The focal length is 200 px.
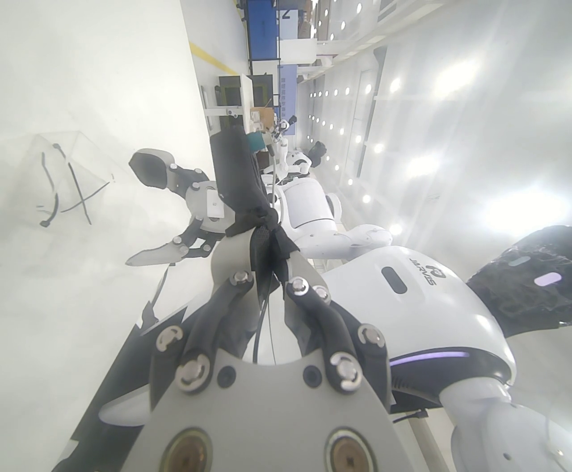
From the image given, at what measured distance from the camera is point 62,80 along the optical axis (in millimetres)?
235

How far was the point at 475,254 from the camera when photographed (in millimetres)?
3056

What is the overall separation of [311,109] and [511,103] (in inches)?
189.14

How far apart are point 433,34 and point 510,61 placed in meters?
1.606

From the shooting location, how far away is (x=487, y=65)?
277.9 cm

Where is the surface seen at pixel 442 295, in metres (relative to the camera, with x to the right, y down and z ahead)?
(0.300, 0.109, 0.357)

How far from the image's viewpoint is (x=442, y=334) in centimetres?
32.8

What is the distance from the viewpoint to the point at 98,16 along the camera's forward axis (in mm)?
287

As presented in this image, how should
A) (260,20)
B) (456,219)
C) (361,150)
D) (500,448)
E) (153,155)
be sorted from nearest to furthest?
(153,155), (500,448), (456,219), (260,20), (361,150)

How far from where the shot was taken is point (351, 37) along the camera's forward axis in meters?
5.093

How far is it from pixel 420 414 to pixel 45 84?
33.87 inches

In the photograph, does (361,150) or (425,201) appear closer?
(425,201)

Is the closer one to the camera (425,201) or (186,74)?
(186,74)

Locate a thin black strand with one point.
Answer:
(260, 325)

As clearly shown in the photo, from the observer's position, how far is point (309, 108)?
6309mm

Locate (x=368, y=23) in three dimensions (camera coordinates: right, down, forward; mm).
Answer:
(2112, -4788, 4534)

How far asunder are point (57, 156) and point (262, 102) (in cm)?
310.8

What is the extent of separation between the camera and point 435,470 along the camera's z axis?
249.2cm
